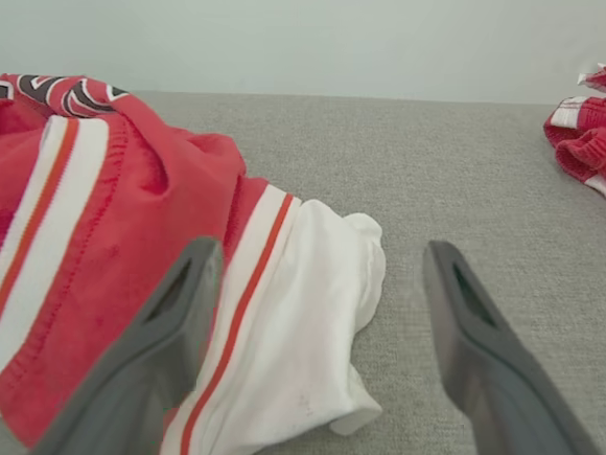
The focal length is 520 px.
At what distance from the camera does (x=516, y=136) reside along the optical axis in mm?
360

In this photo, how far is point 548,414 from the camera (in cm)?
7.0

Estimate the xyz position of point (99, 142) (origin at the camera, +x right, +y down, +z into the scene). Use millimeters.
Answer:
(-63, -26, 159)

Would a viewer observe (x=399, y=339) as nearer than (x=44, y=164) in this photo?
No

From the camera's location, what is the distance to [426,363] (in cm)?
20.2

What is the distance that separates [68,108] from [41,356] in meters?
0.12

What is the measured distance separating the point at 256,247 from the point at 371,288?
5.4 centimetres

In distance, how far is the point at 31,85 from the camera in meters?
0.25

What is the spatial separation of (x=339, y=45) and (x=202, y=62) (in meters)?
0.17

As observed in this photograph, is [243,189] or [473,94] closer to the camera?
[243,189]

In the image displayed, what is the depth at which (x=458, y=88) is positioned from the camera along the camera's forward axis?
623mm

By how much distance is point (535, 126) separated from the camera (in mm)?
378

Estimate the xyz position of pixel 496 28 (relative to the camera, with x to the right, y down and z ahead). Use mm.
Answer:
(229, -234, 578)

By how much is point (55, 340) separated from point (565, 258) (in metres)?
0.22

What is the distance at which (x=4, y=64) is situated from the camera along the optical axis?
641 mm

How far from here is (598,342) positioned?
0.21 metres

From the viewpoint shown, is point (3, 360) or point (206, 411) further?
point (206, 411)

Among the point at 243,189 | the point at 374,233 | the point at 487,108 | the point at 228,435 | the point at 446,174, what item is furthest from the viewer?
the point at 487,108

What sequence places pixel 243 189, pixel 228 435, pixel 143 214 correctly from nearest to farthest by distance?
pixel 143 214
pixel 228 435
pixel 243 189

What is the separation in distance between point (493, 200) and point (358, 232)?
109 millimetres

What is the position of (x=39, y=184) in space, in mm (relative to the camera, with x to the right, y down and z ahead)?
(-74, -12, 147)

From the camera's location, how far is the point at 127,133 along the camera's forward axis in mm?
165

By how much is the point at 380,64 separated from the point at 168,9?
26.1 centimetres
